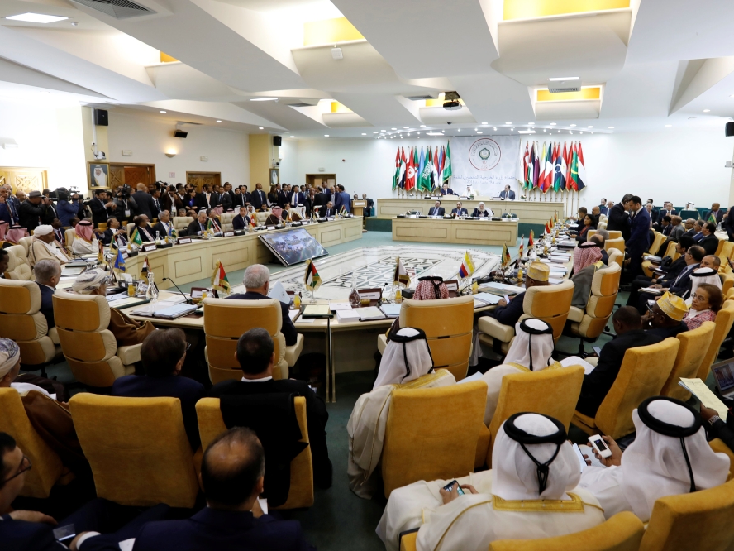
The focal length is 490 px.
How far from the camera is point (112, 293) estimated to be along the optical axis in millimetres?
4652

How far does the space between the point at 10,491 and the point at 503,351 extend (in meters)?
3.46

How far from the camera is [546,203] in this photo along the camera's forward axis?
1514 centimetres

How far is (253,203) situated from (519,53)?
976cm

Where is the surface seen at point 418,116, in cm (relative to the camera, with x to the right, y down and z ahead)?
(151, -466, 1425)

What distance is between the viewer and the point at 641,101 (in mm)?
10822

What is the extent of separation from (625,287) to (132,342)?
7.24 metres

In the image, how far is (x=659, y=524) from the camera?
1359mm

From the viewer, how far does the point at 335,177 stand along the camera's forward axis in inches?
829

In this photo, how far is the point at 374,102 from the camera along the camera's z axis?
12.2 meters

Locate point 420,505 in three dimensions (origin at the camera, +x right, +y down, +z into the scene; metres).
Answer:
(0.20, 0.87, 1.85)

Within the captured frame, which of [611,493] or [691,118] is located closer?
[611,493]

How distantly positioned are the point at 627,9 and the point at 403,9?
10.2 ft

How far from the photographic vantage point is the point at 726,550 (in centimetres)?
151

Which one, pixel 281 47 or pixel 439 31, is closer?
pixel 439 31

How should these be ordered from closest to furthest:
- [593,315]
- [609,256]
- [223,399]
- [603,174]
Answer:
[223,399], [593,315], [609,256], [603,174]

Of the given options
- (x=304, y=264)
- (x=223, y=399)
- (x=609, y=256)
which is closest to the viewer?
(x=223, y=399)

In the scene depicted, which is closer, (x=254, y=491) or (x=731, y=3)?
(x=254, y=491)

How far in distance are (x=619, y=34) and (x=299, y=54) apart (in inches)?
200

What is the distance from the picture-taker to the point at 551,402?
237cm

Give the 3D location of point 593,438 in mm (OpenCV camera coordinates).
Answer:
(1059, 757, 2273)

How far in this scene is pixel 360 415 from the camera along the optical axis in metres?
2.34

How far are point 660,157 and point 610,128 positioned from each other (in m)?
2.33
